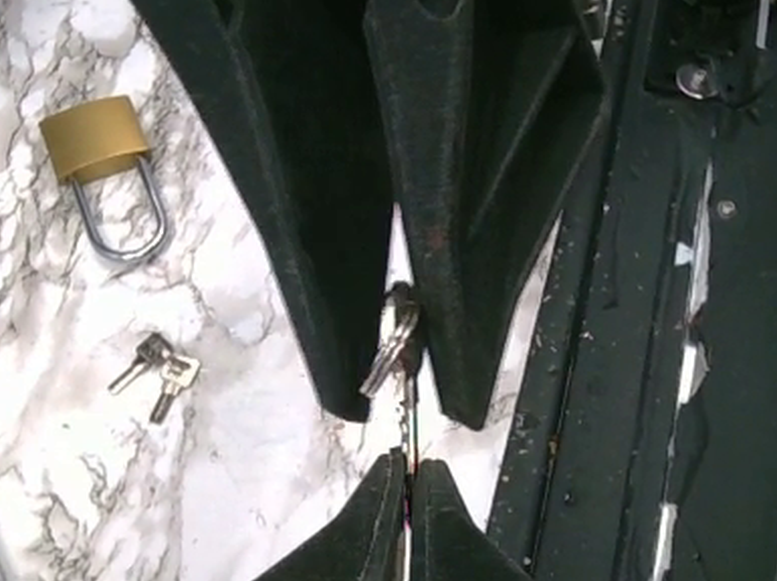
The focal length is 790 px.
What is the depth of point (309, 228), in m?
0.150
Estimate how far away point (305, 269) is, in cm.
14.9
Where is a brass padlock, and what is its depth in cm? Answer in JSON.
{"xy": [93, 140], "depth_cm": 47.3}
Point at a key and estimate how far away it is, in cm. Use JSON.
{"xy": [180, 372], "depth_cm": 43.8}
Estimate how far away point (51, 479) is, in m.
0.414
